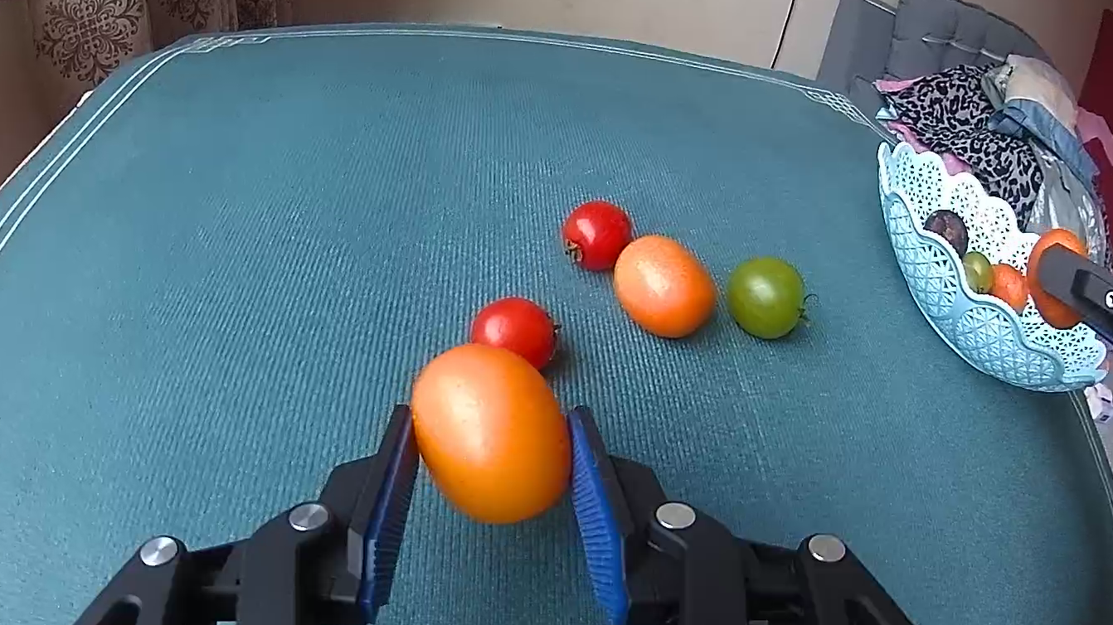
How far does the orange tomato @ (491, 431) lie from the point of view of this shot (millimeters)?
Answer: 103 millimeters.
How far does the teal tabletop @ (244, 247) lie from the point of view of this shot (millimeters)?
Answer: 198 millimeters.
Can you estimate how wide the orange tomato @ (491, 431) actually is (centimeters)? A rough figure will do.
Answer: 3 centimeters.
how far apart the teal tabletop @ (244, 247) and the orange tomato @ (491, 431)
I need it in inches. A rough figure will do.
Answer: 6 inches.
